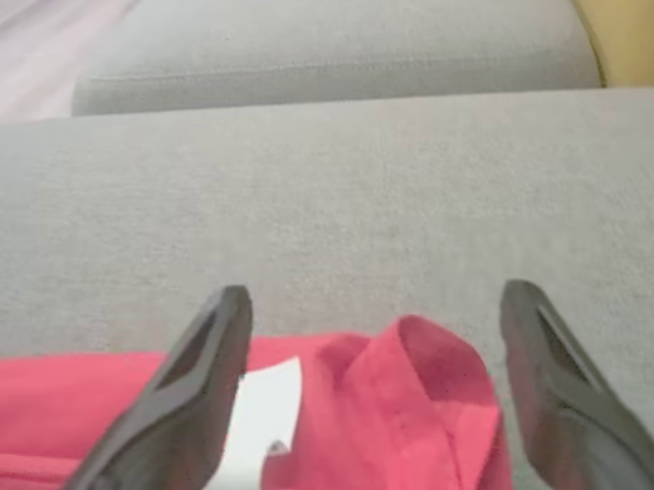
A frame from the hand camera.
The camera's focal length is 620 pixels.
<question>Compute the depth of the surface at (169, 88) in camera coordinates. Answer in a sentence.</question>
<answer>The depth of the surface at (169, 88) is 63.5 cm.</answer>
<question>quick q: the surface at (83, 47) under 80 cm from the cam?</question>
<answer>nope</answer>
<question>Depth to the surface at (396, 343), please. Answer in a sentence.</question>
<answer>From the lens, the surface at (396, 343) is about 19.4 cm away.</answer>
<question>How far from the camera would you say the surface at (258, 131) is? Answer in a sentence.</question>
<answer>Relative to the camera, the surface at (258, 131) sits at a depth of 41.1 cm.</answer>
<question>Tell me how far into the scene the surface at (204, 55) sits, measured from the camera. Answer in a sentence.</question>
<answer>By my estimate, the surface at (204, 55) is 63.7 cm from the camera.</answer>
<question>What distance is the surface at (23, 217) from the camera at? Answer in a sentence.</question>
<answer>The surface at (23, 217) is at a depth of 35.5 cm.</answer>
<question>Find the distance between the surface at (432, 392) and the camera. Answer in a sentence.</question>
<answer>The estimated depth of the surface at (432, 392) from the camera is 19.8 cm.</answer>
